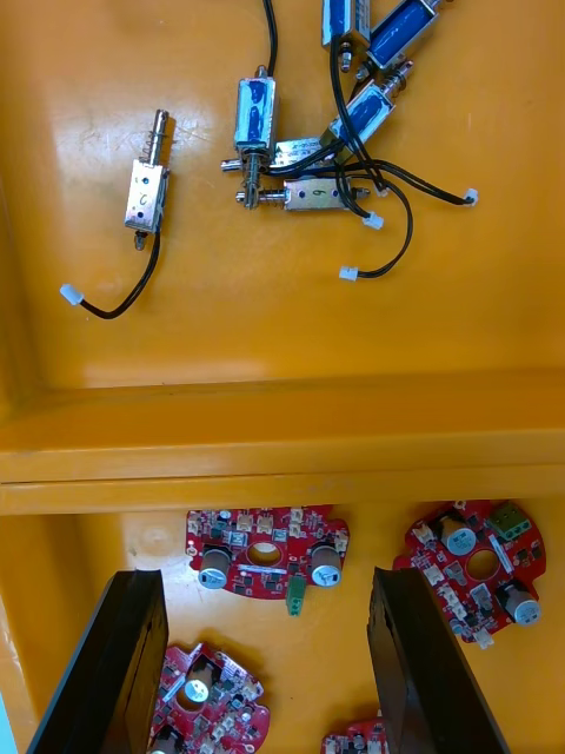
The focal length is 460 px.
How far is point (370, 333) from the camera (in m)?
0.236
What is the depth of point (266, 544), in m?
0.267
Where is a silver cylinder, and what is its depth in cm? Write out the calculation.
Location: (326, 567)
Edges: (326, 546), (326, 587)
Size in pixels = 587 - 546 = 41 px
Physical size ≈ 2.1 cm
Distance from the camera = focal length * physical size / size in pixels = 460 * 2.1 / 41 = 23.6 cm
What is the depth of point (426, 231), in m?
0.222
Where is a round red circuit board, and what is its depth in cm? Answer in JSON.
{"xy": [471, 606], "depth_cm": 26.5}
